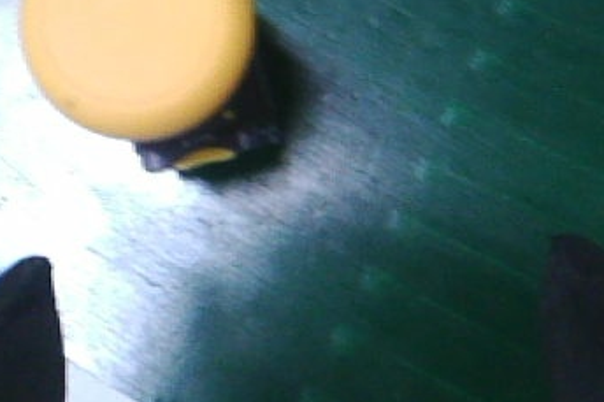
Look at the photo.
> Looking at this photo, what's the depth of the yellow button at column 141, row 6?
a. 138 mm b. 77 mm c. 247 mm
a
> Figure out whether the yellow button at column 141, row 6 lies left or right of the hand.
a. left b. right
a
